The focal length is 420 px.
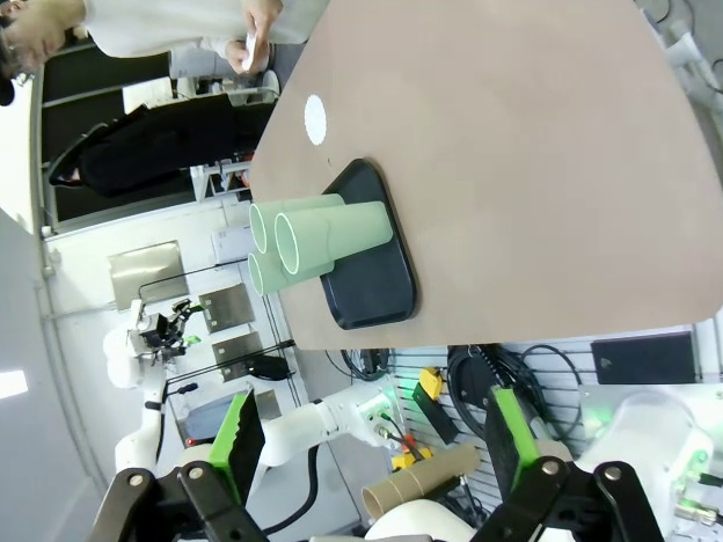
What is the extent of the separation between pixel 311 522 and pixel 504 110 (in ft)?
15.935

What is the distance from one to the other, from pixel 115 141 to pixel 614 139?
2539 millimetres

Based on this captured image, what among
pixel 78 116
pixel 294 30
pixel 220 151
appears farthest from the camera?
pixel 78 116

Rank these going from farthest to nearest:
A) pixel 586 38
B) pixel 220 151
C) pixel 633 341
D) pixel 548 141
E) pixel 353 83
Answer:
pixel 220 151
pixel 353 83
pixel 633 341
pixel 548 141
pixel 586 38

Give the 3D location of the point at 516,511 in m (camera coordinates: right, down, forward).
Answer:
(0.036, 0.055, 0.081)

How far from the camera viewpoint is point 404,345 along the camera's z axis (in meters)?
0.677

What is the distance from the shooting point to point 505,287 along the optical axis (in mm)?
449

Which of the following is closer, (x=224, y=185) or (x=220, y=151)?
(x=220, y=151)

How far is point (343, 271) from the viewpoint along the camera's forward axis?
810 millimetres

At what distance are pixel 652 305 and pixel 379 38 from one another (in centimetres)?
48.1

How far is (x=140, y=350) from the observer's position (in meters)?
0.943

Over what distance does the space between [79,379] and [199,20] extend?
13.475 feet

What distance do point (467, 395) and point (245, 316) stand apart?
12.719ft

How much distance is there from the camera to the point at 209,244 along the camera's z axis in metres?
4.352

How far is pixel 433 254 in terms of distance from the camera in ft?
1.807

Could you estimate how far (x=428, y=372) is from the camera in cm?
88.0

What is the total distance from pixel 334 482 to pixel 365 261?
4.376 m

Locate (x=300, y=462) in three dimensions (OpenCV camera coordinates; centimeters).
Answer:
(-66.6, 208.1, 420.2)

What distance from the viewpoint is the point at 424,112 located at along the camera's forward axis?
49.6cm

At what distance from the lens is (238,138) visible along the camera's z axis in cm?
249.4

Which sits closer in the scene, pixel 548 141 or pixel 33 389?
pixel 548 141

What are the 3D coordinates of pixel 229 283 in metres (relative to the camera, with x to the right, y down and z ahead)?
(-1.412, 0.126, 4.353)

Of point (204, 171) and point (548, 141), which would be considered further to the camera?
point (204, 171)
